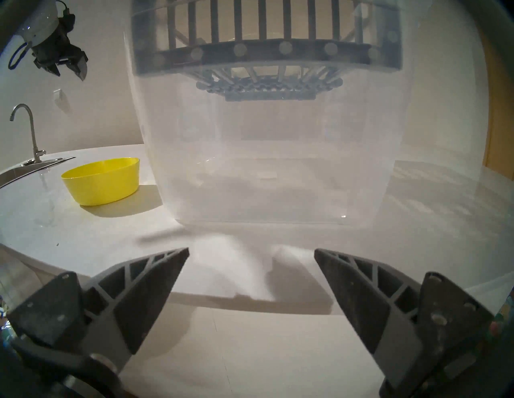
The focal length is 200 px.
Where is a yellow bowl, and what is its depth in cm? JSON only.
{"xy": [101, 181], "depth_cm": 23.3}
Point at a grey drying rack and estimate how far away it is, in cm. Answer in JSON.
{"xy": [266, 53], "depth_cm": 13.0}
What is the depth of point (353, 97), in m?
0.14
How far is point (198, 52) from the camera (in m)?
0.13
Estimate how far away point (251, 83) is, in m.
0.14
